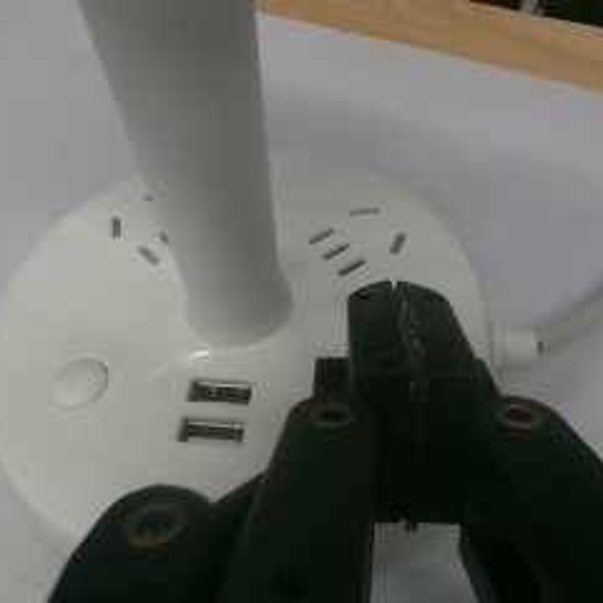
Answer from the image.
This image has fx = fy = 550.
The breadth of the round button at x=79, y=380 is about 1.2 centimeters.
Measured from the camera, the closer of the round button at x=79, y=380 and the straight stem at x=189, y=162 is the straight stem.
